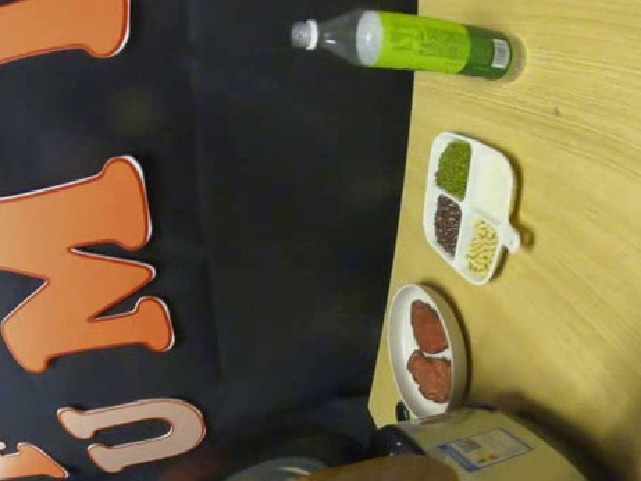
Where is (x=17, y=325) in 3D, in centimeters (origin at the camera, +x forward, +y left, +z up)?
(61.0, 51.0, -13.6)

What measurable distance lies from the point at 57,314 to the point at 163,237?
0.240 m

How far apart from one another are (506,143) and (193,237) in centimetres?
45.3

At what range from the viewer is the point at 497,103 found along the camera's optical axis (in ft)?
1.345

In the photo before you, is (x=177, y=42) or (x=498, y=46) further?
(x=177, y=42)

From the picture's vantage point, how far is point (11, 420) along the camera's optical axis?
0.679 meters

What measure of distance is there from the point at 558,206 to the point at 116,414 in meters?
0.855

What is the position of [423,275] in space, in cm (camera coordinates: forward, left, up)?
(63.4, -15.0, -5.5)

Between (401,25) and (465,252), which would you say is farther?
(465,252)

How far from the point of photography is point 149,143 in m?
0.562

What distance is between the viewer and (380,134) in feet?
2.118

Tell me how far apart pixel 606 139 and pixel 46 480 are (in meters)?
1.250

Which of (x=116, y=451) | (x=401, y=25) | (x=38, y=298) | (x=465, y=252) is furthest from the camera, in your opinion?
(x=116, y=451)

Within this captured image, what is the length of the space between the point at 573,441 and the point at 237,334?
1.914 ft

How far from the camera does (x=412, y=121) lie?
0.595m

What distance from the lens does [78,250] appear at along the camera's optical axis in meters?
0.595

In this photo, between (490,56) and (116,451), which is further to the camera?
(116,451)

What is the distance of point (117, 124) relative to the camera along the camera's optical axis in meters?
0.534

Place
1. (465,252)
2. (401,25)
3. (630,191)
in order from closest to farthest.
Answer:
(630,191)
(401,25)
(465,252)

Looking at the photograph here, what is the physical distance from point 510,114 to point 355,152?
290mm

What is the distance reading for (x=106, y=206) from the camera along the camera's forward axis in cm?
58.1

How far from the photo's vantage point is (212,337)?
29.37 inches

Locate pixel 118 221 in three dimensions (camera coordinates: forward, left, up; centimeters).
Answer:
(59.8, 28.8, 4.2)
